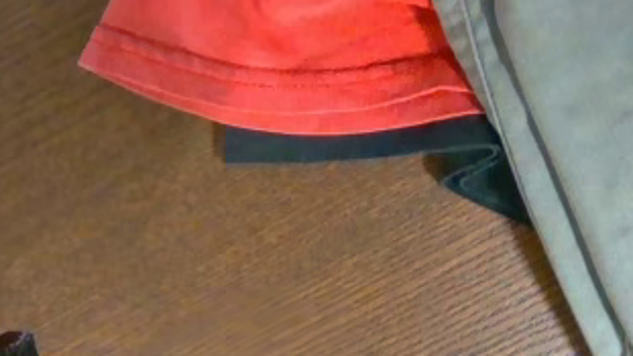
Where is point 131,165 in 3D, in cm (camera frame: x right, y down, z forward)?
(-6.3, -0.5, 23.2)

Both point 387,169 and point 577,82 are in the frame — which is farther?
point 387,169

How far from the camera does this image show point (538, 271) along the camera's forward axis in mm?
222

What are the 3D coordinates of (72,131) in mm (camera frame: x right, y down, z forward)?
(-84, -17, 233)

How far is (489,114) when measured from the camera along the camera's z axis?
200 millimetres

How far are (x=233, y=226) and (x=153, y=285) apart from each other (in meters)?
0.034

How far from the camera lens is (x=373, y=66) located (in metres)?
0.218

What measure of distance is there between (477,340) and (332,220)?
6.4 cm

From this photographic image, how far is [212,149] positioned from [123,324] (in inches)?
2.67

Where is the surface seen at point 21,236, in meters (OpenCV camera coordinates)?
(-0.102, 0.020, 0.236)

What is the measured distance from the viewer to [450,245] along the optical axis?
0.736ft

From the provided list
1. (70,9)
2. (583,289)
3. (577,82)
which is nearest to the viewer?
(577,82)

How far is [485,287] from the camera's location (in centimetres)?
22.4

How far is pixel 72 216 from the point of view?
0.234 m

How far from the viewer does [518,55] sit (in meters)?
0.187

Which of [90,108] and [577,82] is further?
[90,108]

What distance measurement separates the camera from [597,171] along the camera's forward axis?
0.626 ft

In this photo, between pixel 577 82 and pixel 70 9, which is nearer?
pixel 577 82

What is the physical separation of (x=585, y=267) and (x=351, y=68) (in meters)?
0.098

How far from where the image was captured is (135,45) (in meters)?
0.224

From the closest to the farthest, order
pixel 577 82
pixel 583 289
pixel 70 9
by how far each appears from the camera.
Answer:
pixel 577 82 → pixel 583 289 → pixel 70 9

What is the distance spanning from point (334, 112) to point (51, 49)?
0.335ft
